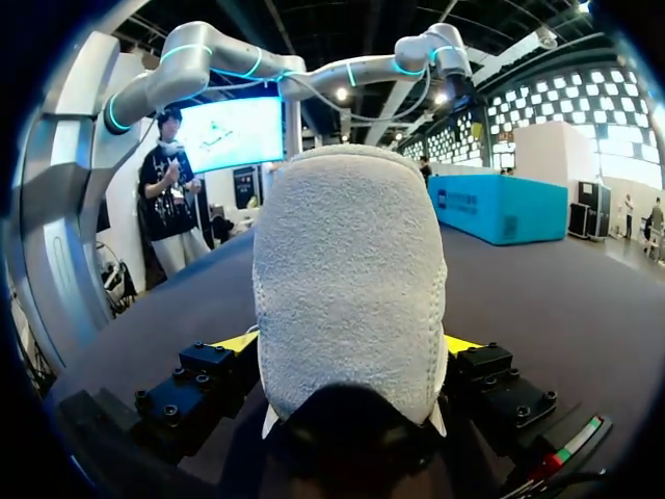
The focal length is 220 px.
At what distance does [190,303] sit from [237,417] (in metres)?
0.195

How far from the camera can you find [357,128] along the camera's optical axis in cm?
612.4

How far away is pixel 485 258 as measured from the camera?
12.12 inches

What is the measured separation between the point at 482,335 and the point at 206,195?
322.1cm

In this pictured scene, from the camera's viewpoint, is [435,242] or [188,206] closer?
[435,242]

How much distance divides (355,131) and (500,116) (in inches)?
178.21

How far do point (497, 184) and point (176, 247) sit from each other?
1624 millimetres

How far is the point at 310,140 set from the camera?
19.420 feet

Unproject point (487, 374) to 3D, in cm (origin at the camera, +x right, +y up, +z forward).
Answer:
(5.3, -4.5, 6.1)

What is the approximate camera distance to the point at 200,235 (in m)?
1.320

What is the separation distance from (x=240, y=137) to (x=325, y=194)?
201.9 centimetres

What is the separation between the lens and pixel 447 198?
54.6cm

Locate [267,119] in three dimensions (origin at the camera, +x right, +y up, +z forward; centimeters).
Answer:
(-70.9, 121.6, 158.3)

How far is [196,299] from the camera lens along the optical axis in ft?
0.774

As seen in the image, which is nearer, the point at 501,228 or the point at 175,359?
the point at 175,359

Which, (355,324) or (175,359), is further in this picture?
(175,359)

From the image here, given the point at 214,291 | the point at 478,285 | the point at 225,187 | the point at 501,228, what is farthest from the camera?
the point at 225,187

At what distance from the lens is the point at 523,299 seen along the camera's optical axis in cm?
18.1

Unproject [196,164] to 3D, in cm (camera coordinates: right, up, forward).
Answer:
(-128.7, 77.7, 143.3)

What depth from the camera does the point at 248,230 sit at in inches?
28.38

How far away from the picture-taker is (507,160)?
4404mm

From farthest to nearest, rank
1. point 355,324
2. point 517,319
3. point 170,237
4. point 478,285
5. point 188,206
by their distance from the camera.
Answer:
point 188,206, point 170,237, point 478,285, point 517,319, point 355,324

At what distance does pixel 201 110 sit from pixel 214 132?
28.3 cm
